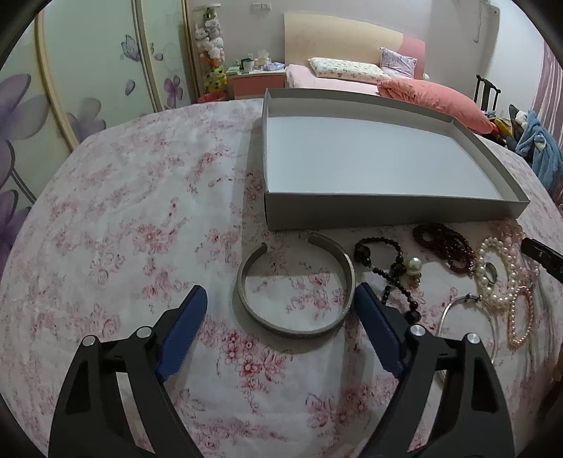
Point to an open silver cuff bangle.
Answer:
[296, 285]

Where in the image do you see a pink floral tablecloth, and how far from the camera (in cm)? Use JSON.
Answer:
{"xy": [141, 229], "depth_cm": 14.8}

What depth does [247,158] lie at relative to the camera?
0.198m

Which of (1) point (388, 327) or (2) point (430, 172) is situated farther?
(2) point (430, 172)

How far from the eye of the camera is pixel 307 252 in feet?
0.449

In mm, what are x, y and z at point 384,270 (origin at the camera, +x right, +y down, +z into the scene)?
(67, 26, 128)

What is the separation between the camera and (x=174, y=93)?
1.303 m

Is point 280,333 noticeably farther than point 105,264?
No

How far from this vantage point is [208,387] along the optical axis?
0.282 feet

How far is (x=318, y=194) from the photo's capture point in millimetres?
119

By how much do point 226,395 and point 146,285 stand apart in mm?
86

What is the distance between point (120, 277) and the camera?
0.122 metres

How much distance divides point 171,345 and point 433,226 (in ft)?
0.605

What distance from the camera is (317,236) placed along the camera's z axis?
0.453 feet

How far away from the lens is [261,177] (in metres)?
0.181

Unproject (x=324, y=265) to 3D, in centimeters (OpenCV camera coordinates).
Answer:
(2.7, 2.3, 13.1)

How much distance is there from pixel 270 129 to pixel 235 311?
0.199 metres

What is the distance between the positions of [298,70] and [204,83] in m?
0.869
